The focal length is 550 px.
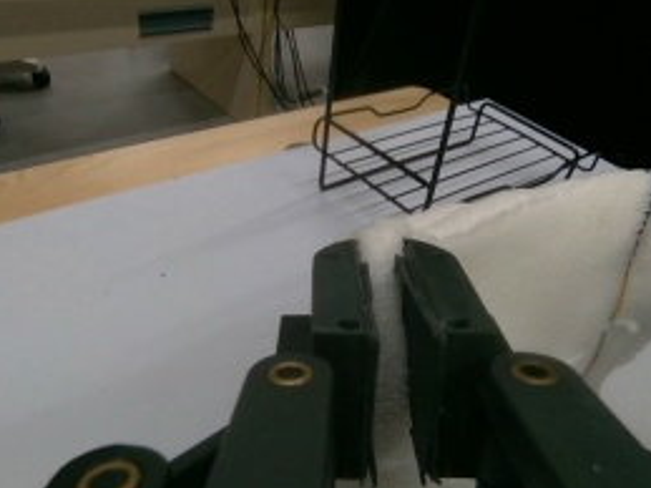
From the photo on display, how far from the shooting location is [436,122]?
590 millimetres

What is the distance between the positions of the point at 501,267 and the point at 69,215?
339 mm

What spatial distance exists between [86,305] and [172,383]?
7.8 centimetres

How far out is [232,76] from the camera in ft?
5.954

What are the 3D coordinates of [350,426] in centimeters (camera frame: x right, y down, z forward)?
(0.4, 2.7, 8.0)

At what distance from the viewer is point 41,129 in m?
1.662

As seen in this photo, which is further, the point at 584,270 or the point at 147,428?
the point at 147,428

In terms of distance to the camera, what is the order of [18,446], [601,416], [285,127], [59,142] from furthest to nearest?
[59,142], [285,127], [18,446], [601,416]

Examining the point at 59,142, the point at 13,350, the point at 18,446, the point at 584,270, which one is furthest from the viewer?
the point at 59,142

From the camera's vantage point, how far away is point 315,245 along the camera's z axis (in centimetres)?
39.1

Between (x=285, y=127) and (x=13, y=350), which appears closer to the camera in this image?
(x=13, y=350)

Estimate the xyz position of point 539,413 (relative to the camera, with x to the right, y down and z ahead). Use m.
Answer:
(0.024, 0.019, 0.061)

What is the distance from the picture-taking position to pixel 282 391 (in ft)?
0.219

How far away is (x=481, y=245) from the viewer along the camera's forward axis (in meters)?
0.116

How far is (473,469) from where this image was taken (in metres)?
0.081

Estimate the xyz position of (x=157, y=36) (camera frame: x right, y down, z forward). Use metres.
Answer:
(-0.447, -0.550, 1.456)

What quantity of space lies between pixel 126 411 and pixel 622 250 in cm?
22.9

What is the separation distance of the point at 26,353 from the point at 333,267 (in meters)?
0.251

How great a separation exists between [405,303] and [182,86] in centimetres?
209.9

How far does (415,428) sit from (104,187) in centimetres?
41.2

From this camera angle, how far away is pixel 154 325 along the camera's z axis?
1.020ft

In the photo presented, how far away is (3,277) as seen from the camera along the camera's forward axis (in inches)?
12.76

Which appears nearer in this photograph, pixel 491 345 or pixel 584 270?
pixel 491 345
